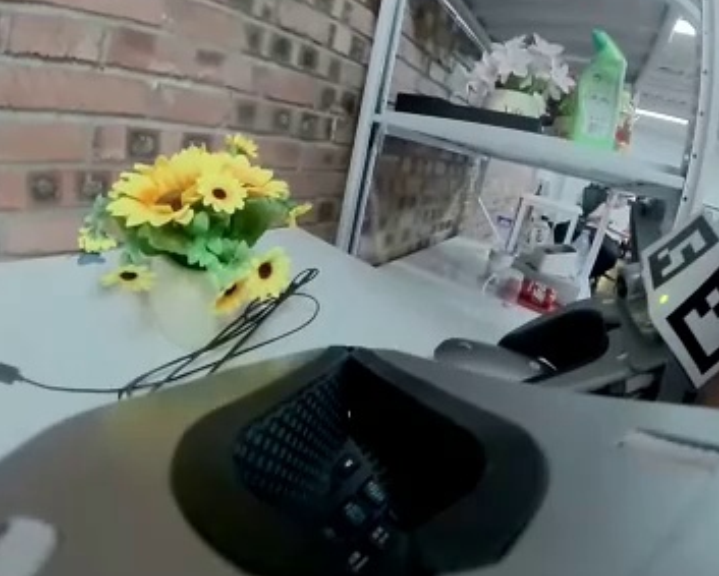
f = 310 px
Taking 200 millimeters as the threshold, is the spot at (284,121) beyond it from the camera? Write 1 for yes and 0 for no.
1
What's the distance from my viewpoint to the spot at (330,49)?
45.6 centimeters.
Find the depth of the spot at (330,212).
67.6 centimeters.
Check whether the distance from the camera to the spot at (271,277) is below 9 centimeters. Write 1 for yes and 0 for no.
0
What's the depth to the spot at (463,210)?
141.7 centimeters.
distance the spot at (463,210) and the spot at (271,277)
137.7 centimeters.
